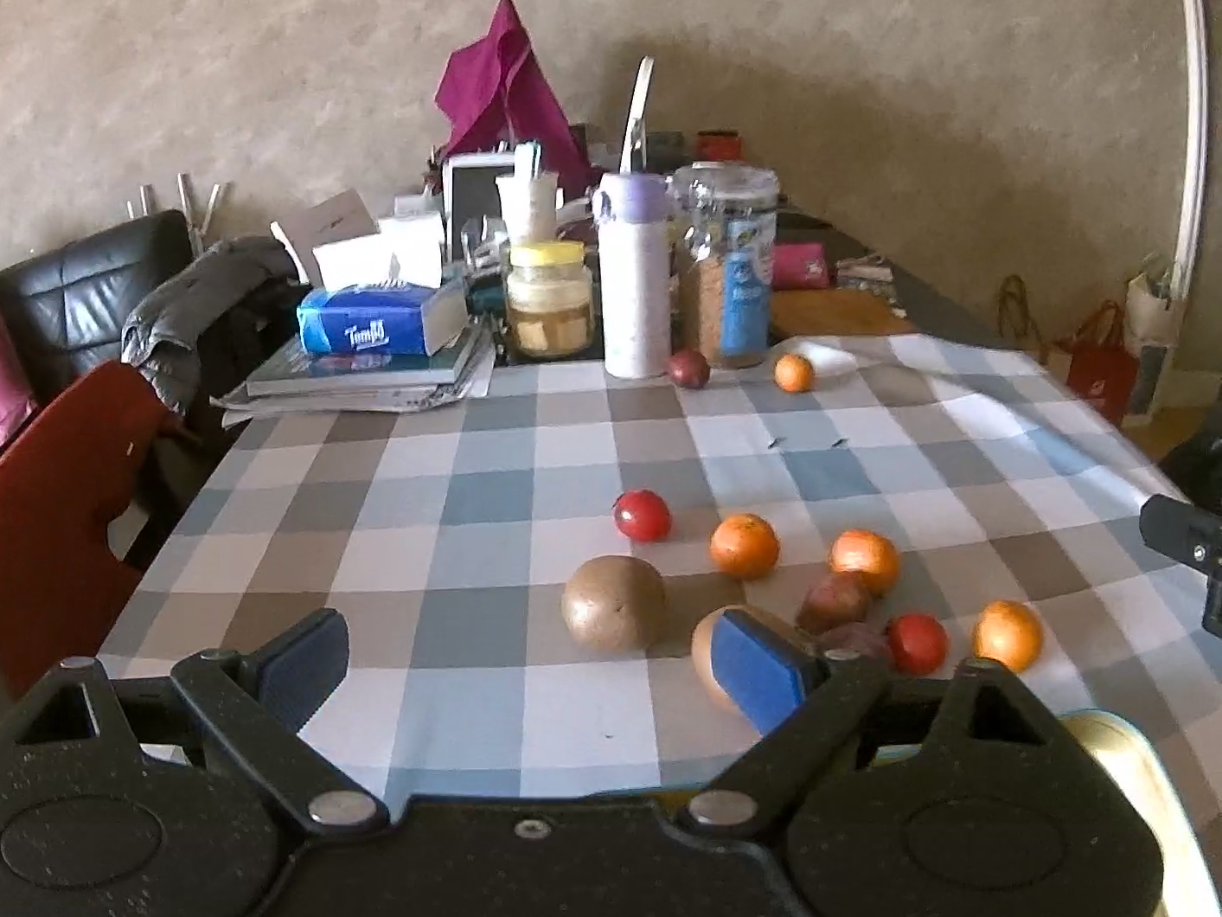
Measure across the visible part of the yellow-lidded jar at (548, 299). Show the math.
True span ≈ 11.9 cm
Opposite edges: (543, 243), (554, 358)
Span in pixels = √((554 − 543)² + (358 − 243)²) = 116 px
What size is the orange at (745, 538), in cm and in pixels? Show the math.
True span ≈ 3.9 cm
Opposite edges: (745, 514), (745, 579)
Span in pixels = 579 − 514 = 65 px
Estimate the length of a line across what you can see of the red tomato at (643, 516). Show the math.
True span ≈ 3.7 cm
Opposite edges: (613, 516), (671, 516)
Span in pixels = 671 − 613 = 58 px
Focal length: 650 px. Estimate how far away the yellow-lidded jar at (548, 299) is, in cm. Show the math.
Distance from the camera = focal length × true span ÷ span in pixels = 650 × 11.9 ÷ 116 = 66.7 cm
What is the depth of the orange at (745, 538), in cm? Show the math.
Distance from the camera = focal length × true span ÷ span in pixels = 650 × 3.9 ÷ 65 = 39.0 cm
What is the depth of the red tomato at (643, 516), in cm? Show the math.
Distance from the camera = focal length × true span ÷ span in pixels = 650 × 3.7 ÷ 58 = 41.5 cm
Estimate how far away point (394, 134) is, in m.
1.534
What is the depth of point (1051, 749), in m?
0.057
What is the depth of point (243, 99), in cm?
146.2
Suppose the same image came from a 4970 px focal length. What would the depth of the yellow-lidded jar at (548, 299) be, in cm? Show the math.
Distance from the camera = focal length × true span ÷ span in pixels = 4970 × 11.9 ÷ 116 = 509.9 cm
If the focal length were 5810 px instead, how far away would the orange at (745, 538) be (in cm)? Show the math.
Distance from the camera = focal length × true span ÷ span in pixels = 5810 × 3.9 ÷ 65 = 348.6 cm
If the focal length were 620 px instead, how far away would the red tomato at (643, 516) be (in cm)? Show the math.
Distance from the camera = focal length × true span ÷ span in pixels = 620 × 3.7 ÷ 58 = 39.6 cm
